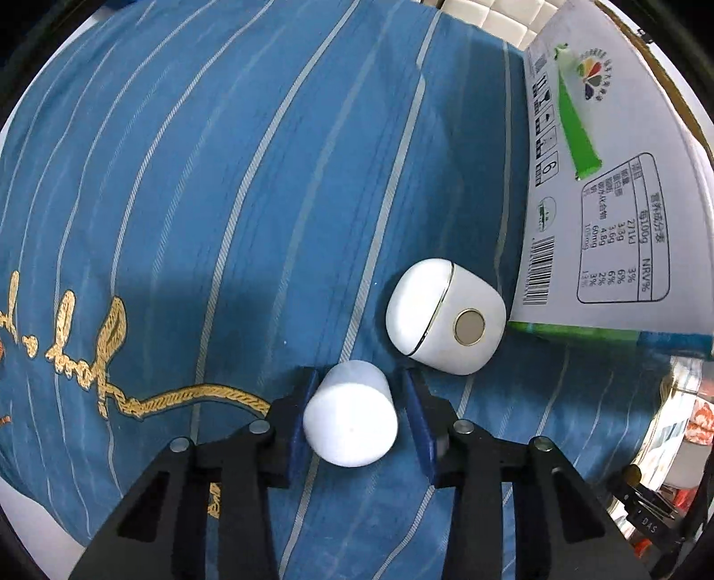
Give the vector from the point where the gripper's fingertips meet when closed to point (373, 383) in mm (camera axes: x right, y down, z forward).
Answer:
(5, -6, -36)

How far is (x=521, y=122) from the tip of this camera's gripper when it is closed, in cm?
19.3

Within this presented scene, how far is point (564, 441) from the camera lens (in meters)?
0.14

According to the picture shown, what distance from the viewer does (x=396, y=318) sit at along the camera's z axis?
11.1 centimetres

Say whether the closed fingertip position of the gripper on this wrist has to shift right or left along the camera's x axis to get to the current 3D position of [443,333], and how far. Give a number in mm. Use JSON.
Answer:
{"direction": "right", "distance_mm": 35}

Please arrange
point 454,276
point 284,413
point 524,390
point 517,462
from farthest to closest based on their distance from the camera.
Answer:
point 524,390, point 454,276, point 284,413, point 517,462

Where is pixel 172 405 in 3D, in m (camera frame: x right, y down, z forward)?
(-0.097, 0.054, 0.112)

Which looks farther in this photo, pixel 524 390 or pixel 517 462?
pixel 524 390

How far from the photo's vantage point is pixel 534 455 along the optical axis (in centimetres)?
6.1

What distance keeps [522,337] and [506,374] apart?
22 millimetres

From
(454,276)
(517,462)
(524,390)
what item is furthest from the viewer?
(524,390)

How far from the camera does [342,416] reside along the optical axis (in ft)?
0.29

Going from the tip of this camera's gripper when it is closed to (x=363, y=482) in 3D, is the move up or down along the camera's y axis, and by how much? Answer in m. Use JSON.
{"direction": "down", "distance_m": 0.060}

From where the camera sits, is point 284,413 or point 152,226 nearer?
point 284,413

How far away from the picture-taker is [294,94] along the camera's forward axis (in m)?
0.12

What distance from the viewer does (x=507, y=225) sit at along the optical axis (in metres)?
0.13

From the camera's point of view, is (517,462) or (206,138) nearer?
(517,462)

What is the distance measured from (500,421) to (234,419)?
0.14m

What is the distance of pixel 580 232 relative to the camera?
7.7 cm

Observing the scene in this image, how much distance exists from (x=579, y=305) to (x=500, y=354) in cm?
6.2

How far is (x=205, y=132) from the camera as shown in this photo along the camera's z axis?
0.362 ft

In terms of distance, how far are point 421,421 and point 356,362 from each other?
0.04 m

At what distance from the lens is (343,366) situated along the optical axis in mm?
111

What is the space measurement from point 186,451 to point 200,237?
0.312 feet

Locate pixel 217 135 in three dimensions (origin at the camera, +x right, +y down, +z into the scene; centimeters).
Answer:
(-7.5, -8.9, 11.2)

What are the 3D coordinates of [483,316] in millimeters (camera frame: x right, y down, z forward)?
(53, 6, 109)

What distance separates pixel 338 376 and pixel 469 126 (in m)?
0.15
